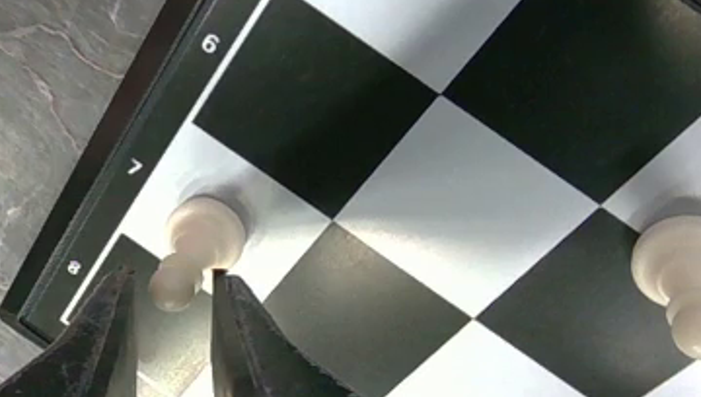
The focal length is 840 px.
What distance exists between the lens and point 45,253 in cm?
17.6

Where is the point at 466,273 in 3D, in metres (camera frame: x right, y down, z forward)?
(0.020, 0.013, 0.157)

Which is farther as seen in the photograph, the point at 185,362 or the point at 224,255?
the point at 185,362

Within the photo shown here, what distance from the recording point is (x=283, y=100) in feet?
0.480

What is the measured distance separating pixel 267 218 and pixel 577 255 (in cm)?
5.4

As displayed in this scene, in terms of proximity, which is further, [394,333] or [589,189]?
[394,333]

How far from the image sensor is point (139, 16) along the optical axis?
0.161 metres

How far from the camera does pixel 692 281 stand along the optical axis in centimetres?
13.7

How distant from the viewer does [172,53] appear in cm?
14.6

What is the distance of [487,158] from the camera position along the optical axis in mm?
145

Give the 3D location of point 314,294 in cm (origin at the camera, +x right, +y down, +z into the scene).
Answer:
(-0.8, 1.9, 16.6)

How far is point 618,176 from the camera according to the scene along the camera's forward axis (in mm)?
142

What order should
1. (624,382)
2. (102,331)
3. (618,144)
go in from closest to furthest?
(102,331), (618,144), (624,382)

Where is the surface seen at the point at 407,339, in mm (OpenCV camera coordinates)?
(10, 27, 166)

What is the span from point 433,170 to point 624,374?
2.02 inches

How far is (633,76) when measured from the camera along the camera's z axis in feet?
0.440

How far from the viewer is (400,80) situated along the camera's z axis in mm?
141

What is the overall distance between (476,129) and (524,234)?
21 millimetres

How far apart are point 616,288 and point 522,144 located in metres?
0.031

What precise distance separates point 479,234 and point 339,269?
0.088 ft

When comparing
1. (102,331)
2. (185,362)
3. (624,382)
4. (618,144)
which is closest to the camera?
(102,331)

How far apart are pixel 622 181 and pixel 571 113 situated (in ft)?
0.046

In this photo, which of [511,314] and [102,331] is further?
[511,314]
